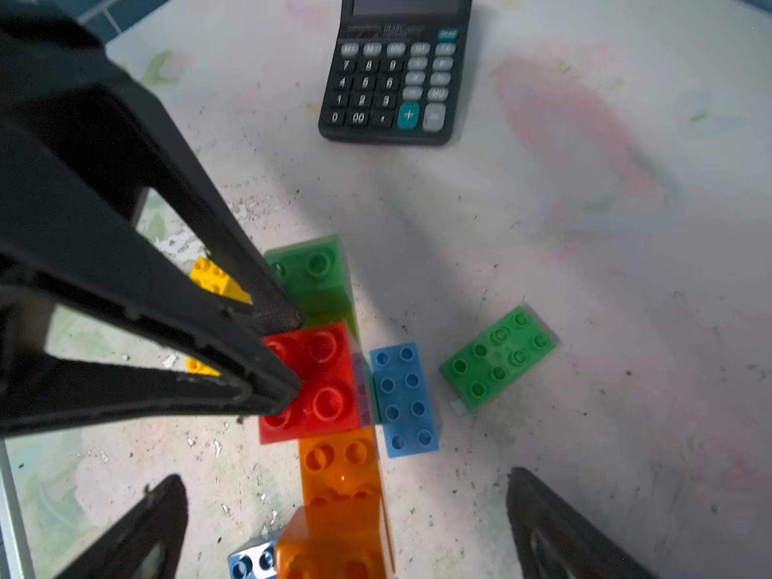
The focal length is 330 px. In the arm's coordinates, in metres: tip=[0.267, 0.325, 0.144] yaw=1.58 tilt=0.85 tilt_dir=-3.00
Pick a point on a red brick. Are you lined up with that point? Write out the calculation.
Red brick: pixel (321, 381)
Going straight down, the gripper lands at: (350, 477)
Gap right in the picture ~ -0.005 m
Gap up in the picture ~ 0.027 m
Picture right, in the arm's axes = (cos(yaw), sin(yaw)) = (cos(1.58), sin(1.58)) = (-0.009, 1.000)
Picture up, in the arm's axes = (-sin(yaw), cos(yaw)) = (-1.000, -0.009)
Move = gap right * picture right + gap up * picture up = -0.005 * (-0.009, 1.000) + 0.027 * (-1.000, -0.009) = (-0.027, -0.005) m
New position = tip + move = (0.267, 0.325) + (-0.027, -0.005) = (0.240, 0.320) m
Distance to move = sqrt((-0.027)**2 + (-0.005)**2) = 0.027 m
Lined up (within 0.02 m)? 0.027 >= 0.02, so no
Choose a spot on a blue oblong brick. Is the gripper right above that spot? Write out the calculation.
Blue oblong brick: pixel (403, 399)
Going straight down, the gripper lands at: (350, 477)
Gap right in the picture ~ 0.023 m
Gap up in the picture ~ 0.035 m
Picture right, in the arm's axes = (cos(yaw), sin(yaw)) = (cos(1.58), sin(1.58)) = (-0.009, 1.000)
Picture up, in the arm's axes = (-sin(yaw), cos(yaw)) = (-1.000, -0.009)
Move = gap right * picture right + gap up * picture up = 0.023 * (-0.009, 1.000) + 0.035 * (-1.000, -0.009) = (-0.035, 0.023) m
New position = tip + move = (0.267, 0.325) + (-0.035, 0.023) = (0.232, 0.348) m
Distance to move = sqrt((-0.035)**2 + 0.023**2) = 0.042 m
Lined up (within 0.02 m)? 0.042 >= 0.02, so no
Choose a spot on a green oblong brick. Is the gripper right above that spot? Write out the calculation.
Green oblong brick: pixel (497, 356)
Going straight down, the gripper lands at: (350, 477)
Gap right in the picture ~ 0.084 m
Gap up in the picture ~ 0.058 m
Picture right, in the arm's axes = (cos(yaw), sin(yaw)) = (cos(1.58), sin(1.58)) = (-0.009, 1.000)
Picture up, in the arm's axes = (-sin(yaw), cos(yaw)) = (-1.000, -0.009)
Move = gap right * picture right + gap up * picture up = 0.084 * (-0.009, 1.000) + 0.058 * (-1.000, -0.009) = (-0.059, 0.083) m
New position = tip + move = (0.267, 0.325) + (-0.059, 0.083) = (0.208, 0.408) m
Distance to move = sqrt((-0.059)**2 + 0.083**2) = 0.102 m
Lined up (within 0.02 m)? 0.102 >= 0.02, so no
